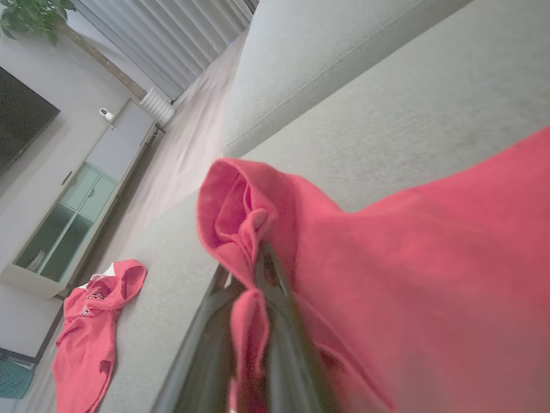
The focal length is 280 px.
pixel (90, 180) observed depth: 2.165 m
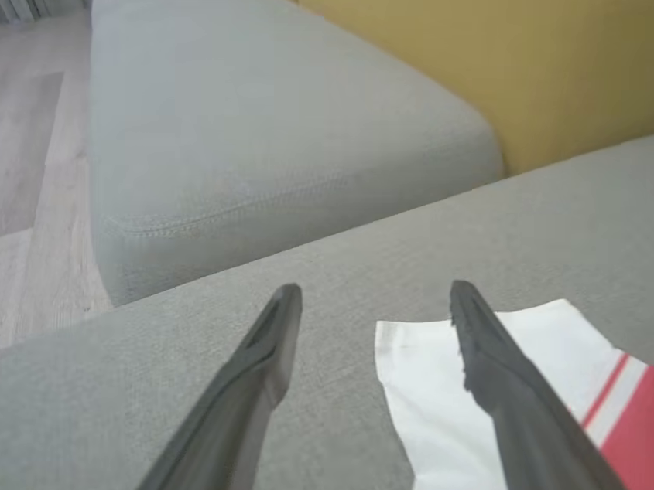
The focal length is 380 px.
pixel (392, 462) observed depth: 0.181 m
